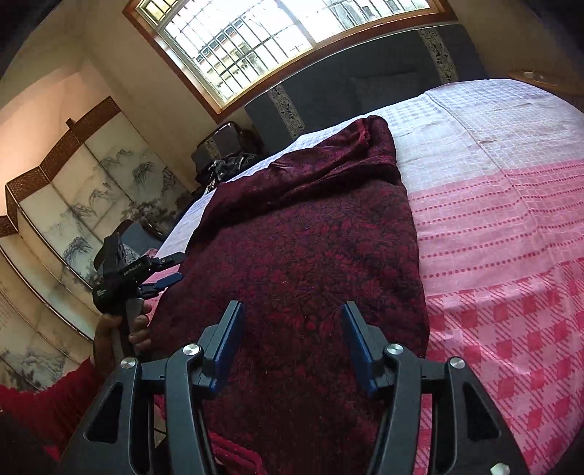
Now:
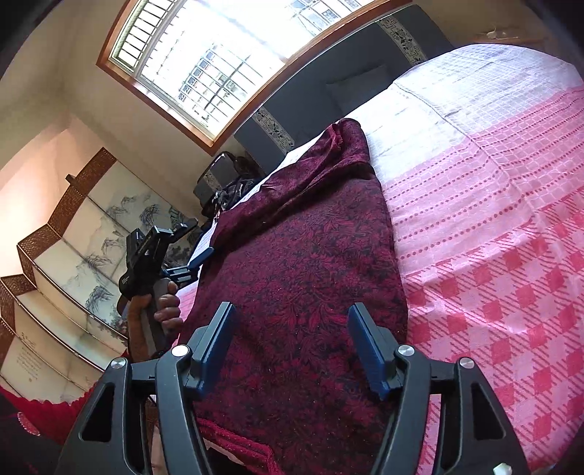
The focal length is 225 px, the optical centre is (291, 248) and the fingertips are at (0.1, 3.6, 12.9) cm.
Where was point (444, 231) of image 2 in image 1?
[469, 259]
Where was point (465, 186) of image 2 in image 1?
[494, 219]
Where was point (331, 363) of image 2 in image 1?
[342, 378]
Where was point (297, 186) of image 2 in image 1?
[313, 173]
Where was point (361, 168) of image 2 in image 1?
[390, 172]
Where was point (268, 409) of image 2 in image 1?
[260, 414]
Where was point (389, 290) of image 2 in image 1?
[415, 312]
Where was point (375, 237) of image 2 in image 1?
[403, 250]
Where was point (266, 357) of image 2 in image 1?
[263, 357]
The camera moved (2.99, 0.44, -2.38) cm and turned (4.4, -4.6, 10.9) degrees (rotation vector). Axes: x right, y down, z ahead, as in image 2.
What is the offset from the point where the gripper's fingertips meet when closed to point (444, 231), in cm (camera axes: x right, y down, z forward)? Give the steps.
Match in image 1: (469, 259)
Lens distortion: too large to triangulate
Estimated depth ≈ 14.4 cm
Right of the camera ≈ 11.8 cm
Down from the camera ≈ -1.3 cm
Offset = (right, down, depth) - fingertips = (11.8, -1.3, 14.4) - (0.1, 3.6, 12.9) = (11.7, -4.9, 1.5) cm
Between the fingers? no
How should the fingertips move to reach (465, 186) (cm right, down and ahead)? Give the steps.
Match in image 1: (494, 219)
Lens distortion: too large to triangulate
Estimated depth ≈ 14.5 cm
Right of the camera ≈ 15.0 cm
Down from the camera ≈ -5.3 cm
Offset = (right, down, depth) - fingertips = (15.0, -5.3, 14.5) - (0.1, 3.6, 12.9) = (14.9, -8.9, 1.6) cm
Between the fingers? no
